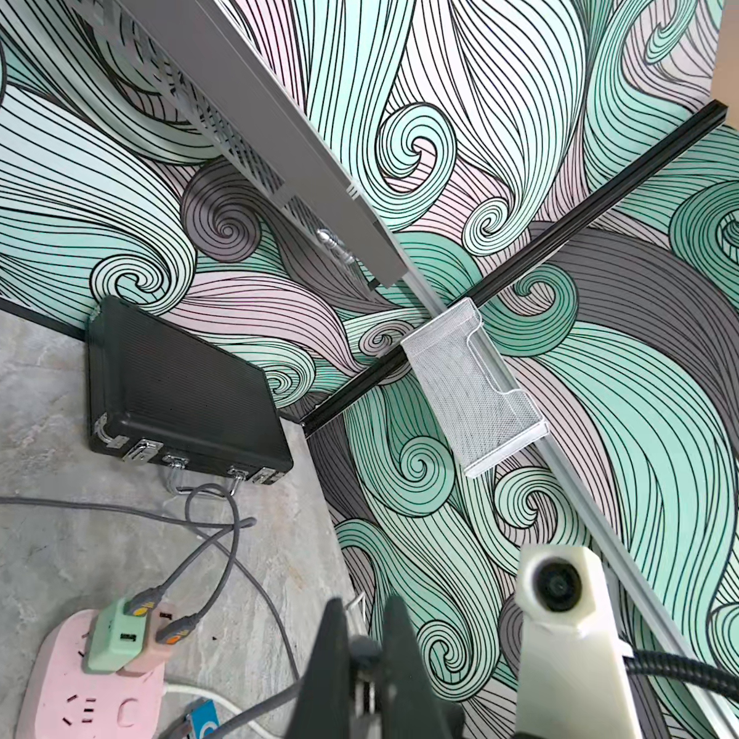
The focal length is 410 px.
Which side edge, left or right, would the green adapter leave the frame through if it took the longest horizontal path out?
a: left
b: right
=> b
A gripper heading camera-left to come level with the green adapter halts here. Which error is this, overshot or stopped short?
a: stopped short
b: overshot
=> a
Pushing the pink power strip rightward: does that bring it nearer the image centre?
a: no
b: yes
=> b
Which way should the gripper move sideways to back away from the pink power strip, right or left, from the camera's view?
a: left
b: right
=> b
